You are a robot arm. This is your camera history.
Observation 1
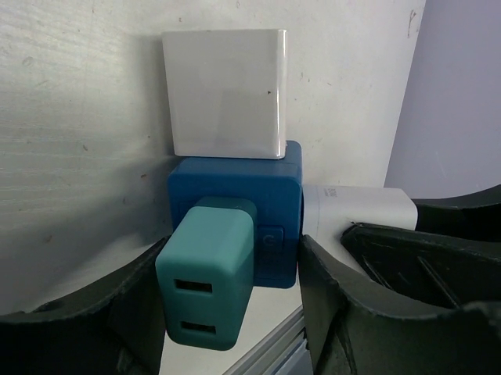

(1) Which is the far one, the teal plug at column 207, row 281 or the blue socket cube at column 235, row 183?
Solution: The blue socket cube.
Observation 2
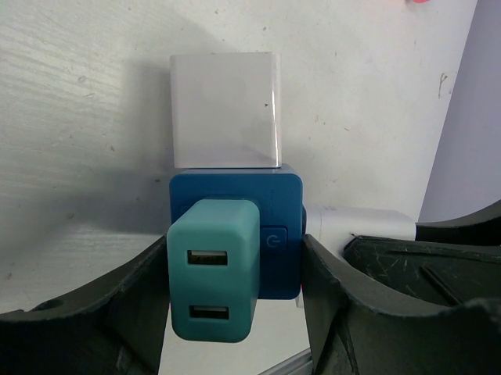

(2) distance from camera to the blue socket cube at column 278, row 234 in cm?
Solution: Roughly 13 cm.
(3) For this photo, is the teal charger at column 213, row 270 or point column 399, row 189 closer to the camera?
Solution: The teal charger at column 213, row 270.
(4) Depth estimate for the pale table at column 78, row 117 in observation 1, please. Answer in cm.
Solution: Roughly 12 cm.
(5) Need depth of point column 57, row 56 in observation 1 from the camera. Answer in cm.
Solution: Roughly 11 cm.
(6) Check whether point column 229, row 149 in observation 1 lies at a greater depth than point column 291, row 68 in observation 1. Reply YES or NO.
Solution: NO.
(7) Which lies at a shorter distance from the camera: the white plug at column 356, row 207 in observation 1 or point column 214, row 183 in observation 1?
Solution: Point column 214, row 183 in observation 1.
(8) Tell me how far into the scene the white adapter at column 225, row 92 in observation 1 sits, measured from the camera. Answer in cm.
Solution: Roughly 13 cm.
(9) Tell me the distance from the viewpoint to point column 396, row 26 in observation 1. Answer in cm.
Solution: Roughly 46 cm.
